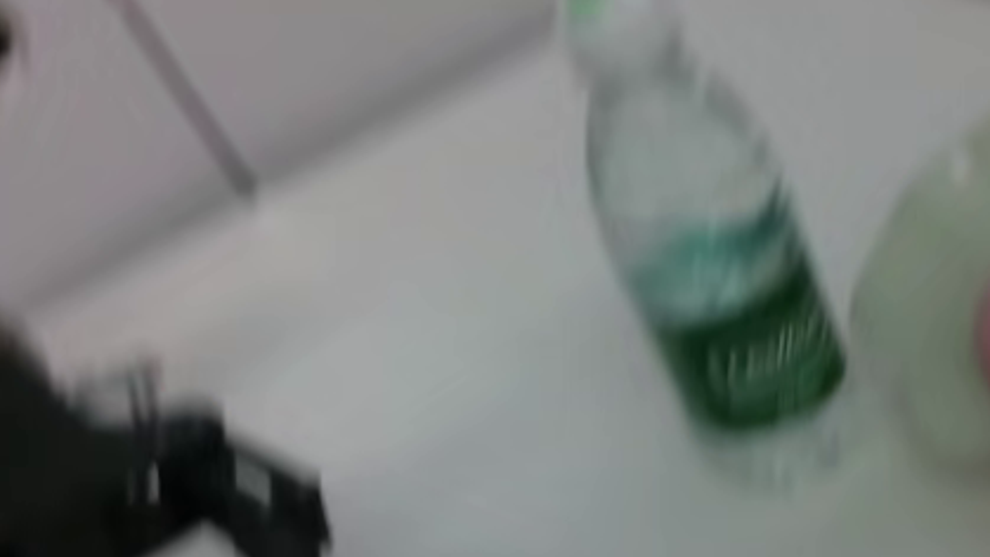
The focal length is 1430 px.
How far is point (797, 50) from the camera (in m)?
0.727
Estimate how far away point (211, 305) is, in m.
0.720
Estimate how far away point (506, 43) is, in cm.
85.5
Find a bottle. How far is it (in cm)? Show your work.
Location: (714, 265)
Edges: (611, 262), (789, 199)
Size in pixels = √((789 - 611)² + (262 - 199)²) = 189 px
Actual size ≈ 5.7 cm
Distance from the camera = focal length × actual size / size in pixels = 1430 × 5.7 / 189 = 43.1 cm
